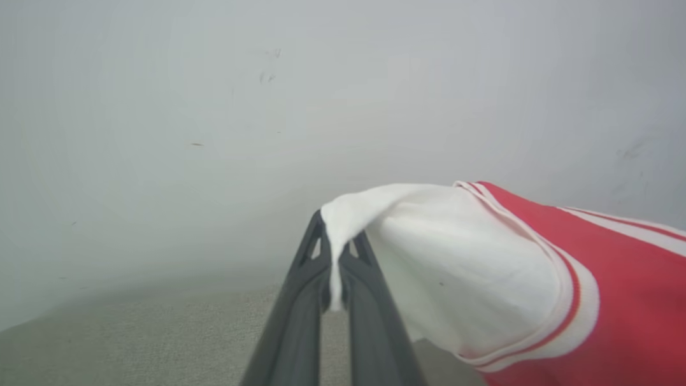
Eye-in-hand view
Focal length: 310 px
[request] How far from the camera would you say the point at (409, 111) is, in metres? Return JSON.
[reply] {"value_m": 0.481}
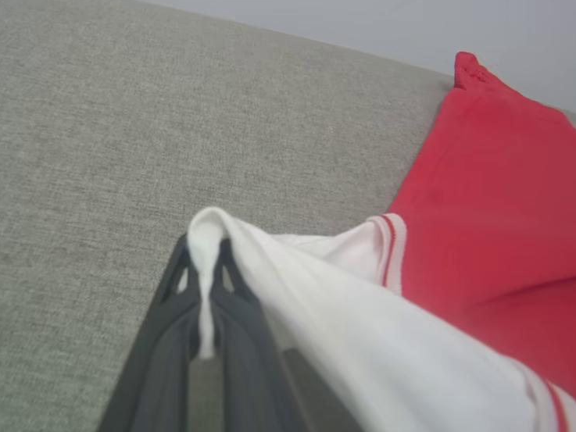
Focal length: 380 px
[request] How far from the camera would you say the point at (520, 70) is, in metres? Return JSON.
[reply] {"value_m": 0.628}
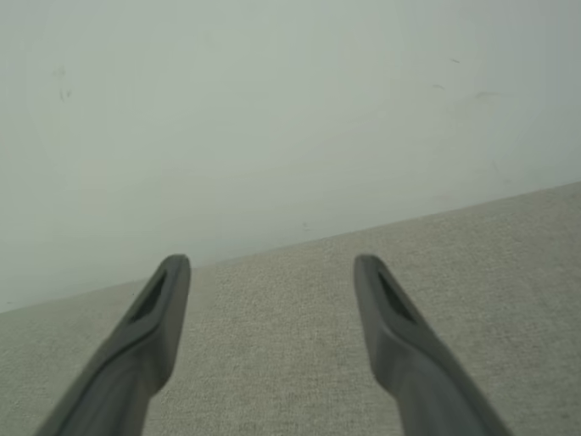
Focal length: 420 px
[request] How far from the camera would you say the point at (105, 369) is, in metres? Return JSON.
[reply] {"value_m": 0.072}
